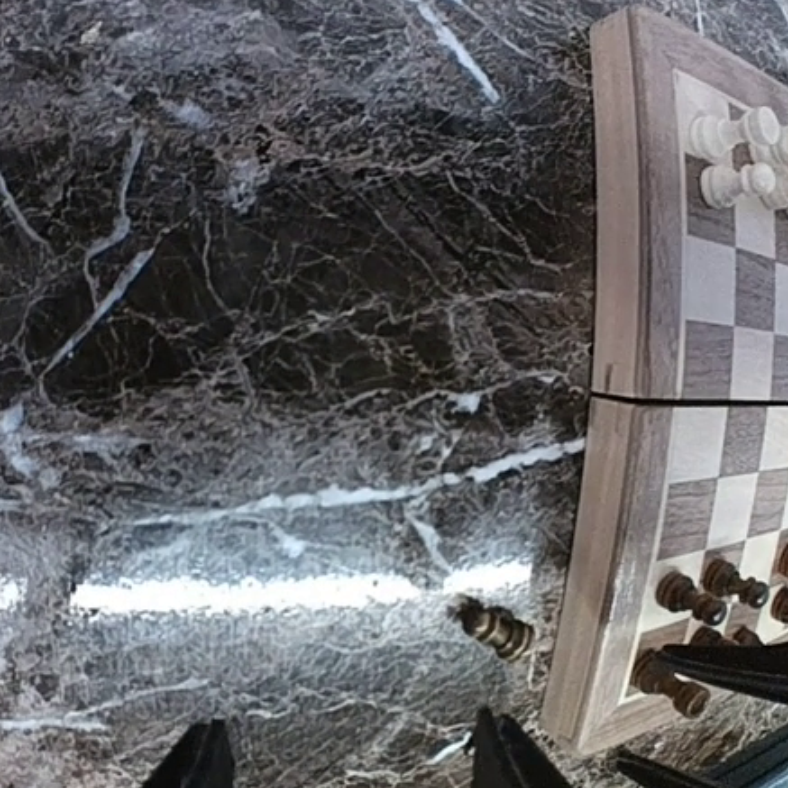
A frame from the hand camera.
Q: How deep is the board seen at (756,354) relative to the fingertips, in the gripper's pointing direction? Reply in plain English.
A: The forward distance from the fingertips along the tool axis to the board seen at (756,354) is 137 mm.
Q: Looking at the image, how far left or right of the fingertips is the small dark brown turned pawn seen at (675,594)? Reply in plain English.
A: Compared with the fingertips, the small dark brown turned pawn seen at (675,594) sits off to the side by 121 mm to the right.
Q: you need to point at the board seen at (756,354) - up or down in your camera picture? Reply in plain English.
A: In the wrist camera frame, the gripper points at the board seen at (756,354) by going up.
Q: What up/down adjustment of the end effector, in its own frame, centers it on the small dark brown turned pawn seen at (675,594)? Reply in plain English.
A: The up/down offset of the small dark brown turned pawn seen at (675,594) from the tool axis, in the gripper's own frame, is 53 mm down.
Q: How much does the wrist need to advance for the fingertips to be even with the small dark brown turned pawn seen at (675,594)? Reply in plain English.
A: The forward offset of the small dark brown turned pawn seen at (675,594) from the gripper's fingertips along the gripper's pointing direction is 95 mm.
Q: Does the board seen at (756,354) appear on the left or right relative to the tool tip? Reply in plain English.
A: The board seen at (756,354) is positioned to the gripper's right.
